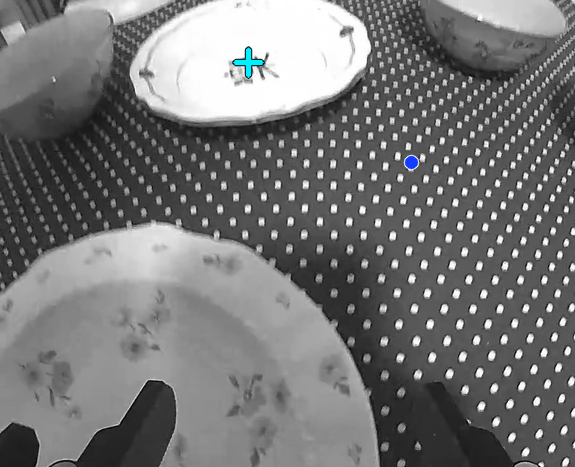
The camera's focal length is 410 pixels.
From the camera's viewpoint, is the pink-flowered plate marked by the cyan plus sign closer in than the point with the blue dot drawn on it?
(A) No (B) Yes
(A)
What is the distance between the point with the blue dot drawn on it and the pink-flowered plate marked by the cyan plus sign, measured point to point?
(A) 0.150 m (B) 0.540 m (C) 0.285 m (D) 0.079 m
(A)
